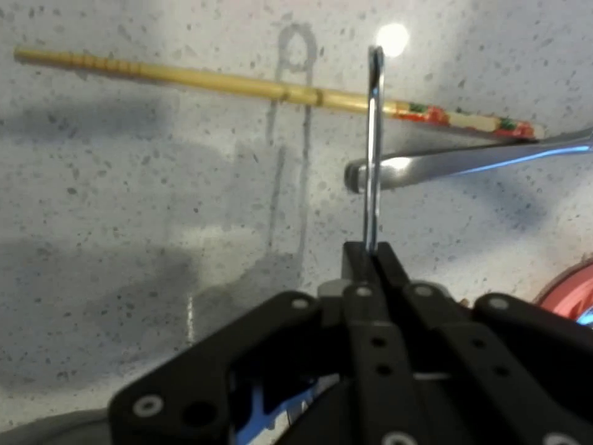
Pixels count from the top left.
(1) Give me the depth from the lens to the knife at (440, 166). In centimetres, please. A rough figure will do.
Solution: 22 cm.
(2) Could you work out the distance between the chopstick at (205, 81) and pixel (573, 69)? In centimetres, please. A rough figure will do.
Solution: 17 cm.
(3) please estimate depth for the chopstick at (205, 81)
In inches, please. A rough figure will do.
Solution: 7 in.
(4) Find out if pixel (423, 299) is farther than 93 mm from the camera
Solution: Yes.
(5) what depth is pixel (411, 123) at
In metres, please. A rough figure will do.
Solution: 0.21 m.
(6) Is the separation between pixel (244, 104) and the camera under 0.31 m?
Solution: Yes.
